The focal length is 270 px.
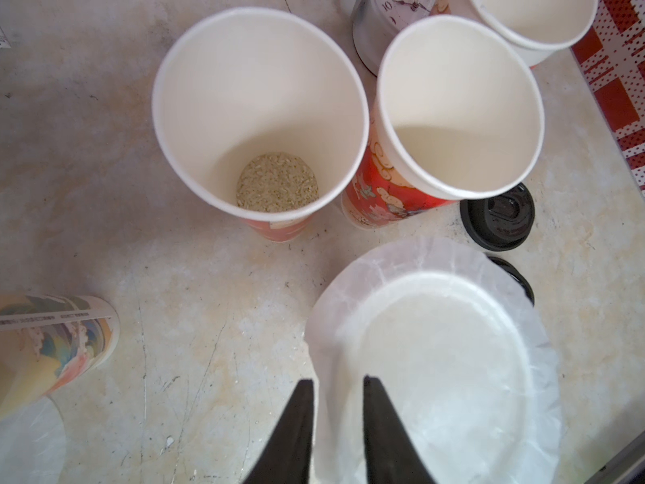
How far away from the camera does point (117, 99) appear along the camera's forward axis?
0.905 ft

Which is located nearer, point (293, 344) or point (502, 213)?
point (293, 344)

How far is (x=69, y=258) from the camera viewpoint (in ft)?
0.829

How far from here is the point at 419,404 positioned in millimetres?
106

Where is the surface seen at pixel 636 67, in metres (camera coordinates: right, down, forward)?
(0.448, -0.232, 0.360)

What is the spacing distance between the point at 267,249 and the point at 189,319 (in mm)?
92

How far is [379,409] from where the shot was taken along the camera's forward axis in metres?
0.077

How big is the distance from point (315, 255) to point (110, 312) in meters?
0.183

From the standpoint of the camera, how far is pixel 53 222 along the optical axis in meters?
0.255

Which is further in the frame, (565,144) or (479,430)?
(565,144)

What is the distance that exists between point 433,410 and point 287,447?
69 millimetres

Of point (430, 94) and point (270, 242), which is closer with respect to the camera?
point (430, 94)

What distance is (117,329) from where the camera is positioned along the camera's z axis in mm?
245

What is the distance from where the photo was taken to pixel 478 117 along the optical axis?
16.2 cm

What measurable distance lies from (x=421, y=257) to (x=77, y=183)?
1.018ft

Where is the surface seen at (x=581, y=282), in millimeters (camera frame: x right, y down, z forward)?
(317, 47, 317)

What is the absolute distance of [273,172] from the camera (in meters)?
0.229

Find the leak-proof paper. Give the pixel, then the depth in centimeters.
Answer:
(439,356), 10.9 centimeters
